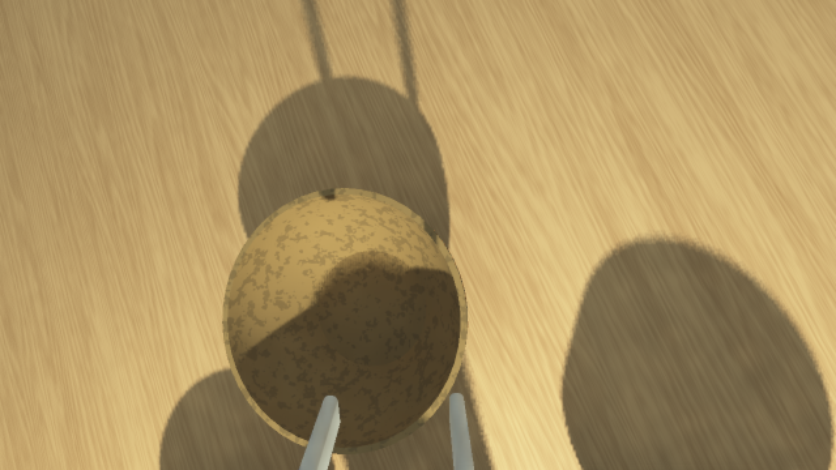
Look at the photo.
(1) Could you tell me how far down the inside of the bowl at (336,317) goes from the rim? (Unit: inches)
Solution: 1.6in
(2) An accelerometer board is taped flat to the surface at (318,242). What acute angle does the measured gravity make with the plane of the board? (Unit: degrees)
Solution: 37°
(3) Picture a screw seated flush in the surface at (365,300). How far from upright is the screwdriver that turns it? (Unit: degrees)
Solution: 0°
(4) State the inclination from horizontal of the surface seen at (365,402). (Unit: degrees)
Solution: 56°
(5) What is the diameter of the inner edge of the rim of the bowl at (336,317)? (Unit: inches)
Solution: 3.9in
